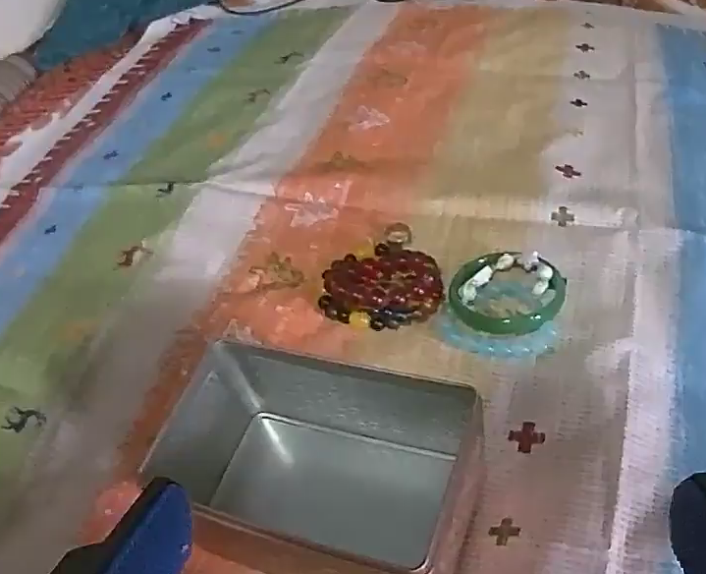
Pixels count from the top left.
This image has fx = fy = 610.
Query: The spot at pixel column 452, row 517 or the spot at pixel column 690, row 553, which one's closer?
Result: The closer one is the spot at pixel column 690, row 553.
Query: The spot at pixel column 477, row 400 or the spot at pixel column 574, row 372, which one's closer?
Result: The closer one is the spot at pixel column 477, row 400.
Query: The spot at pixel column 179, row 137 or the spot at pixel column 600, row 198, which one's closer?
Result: The closer one is the spot at pixel column 600, row 198.
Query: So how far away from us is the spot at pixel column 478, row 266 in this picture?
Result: I'd estimate 0.391 meters.
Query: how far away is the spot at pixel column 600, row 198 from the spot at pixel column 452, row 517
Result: Looks like 0.285 meters.
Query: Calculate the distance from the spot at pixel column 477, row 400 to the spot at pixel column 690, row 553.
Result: My estimate is 0.160 meters.
